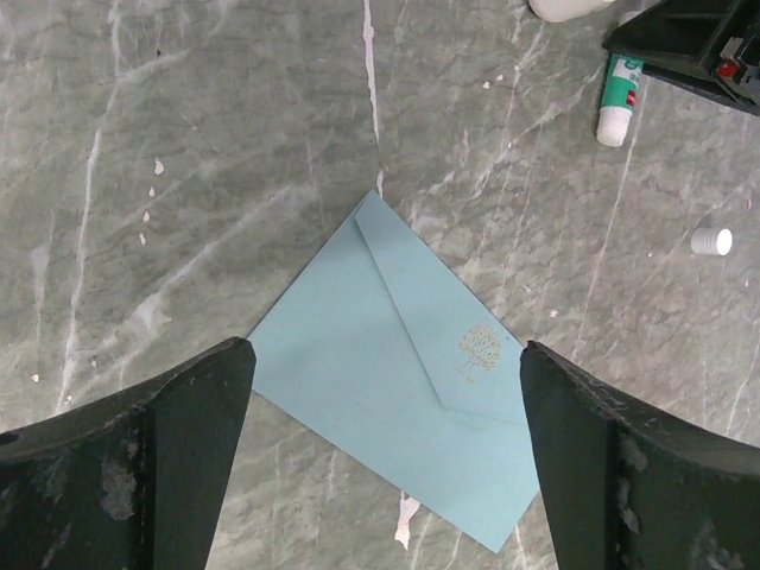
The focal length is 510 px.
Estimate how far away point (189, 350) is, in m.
0.226
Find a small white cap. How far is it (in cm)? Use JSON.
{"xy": [615, 115], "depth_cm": 31.2}
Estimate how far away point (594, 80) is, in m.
0.320
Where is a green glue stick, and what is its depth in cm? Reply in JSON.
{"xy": [626, 65], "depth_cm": 31.0}
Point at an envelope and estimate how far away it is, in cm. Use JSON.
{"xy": [387, 355], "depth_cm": 27.3}
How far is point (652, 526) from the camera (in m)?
0.070
